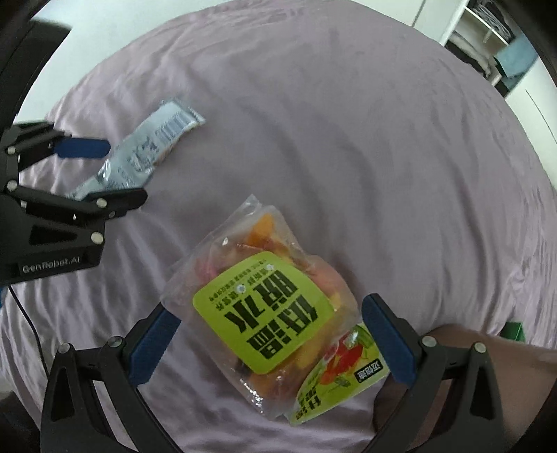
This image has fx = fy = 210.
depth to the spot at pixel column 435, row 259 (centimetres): 13.5
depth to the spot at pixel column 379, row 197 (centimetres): 14.3
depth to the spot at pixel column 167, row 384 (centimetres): 10.3
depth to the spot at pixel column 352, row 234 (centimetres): 13.5
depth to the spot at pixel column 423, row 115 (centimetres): 17.5
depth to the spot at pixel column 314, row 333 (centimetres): 6.9
